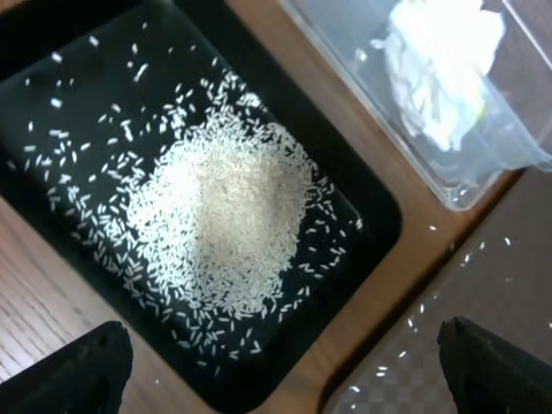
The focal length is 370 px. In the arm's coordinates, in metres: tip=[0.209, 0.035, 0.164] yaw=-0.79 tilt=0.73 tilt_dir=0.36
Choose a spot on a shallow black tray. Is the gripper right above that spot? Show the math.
Shallow black tray: pixel (5, 79)
Going straight down, the gripper lands at: (192, 302)
Gap right in the picture: about -0.127 m
Gap up in the picture: about 0.140 m
Picture right, in the arm's axes = (cos(yaw), sin(yaw)) = (cos(-0.79), sin(-0.79)) = (0.704, -0.710)
Picture up, in the arm's axes = (-sin(yaw), cos(yaw)) = (0.710, 0.704)
Move = gap right * picture right + gap up * picture up = -0.127 * (0.704, -0.710) + 0.140 * (0.710, 0.704) = (0.010, 0.189) m
New position = tip + move = (0.209, 0.035) + (0.010, 0.189) = (0.219, 0.224) m
Distance to move = sqrt(0.010^2 + 0.189^2) = 0.189 m
Lined up (within 0.02 m)? 0.189 >= 0.02, so no
